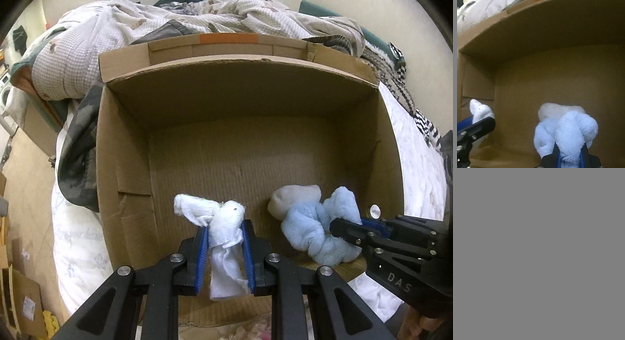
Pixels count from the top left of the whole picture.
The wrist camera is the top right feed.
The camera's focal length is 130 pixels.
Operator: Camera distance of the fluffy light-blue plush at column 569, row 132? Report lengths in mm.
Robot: 97 mm.
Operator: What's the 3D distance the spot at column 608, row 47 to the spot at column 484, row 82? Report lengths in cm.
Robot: 22.9 cm.
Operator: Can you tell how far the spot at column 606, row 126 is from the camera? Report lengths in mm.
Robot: 143 mm.
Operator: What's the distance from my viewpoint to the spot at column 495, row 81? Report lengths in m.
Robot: 0.271 m.
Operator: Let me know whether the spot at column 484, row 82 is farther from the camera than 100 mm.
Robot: Yes.
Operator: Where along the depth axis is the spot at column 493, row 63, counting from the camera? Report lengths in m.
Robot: 0.267 m.
